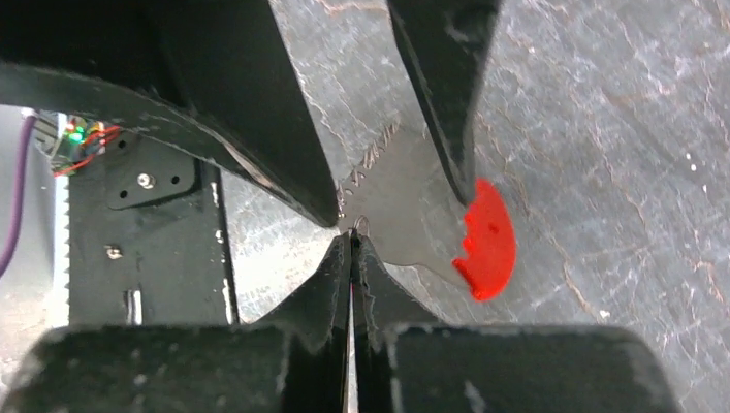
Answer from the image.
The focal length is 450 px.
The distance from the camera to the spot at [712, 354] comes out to 238 mm.
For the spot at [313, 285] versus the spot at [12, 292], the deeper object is the spot at [12, 292].
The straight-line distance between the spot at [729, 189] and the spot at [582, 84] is 102 mm.
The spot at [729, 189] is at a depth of 258 mm.
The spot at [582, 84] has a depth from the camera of 289 mm.
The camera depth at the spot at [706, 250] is 252 mm.
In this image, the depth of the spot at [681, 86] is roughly 278 mm.
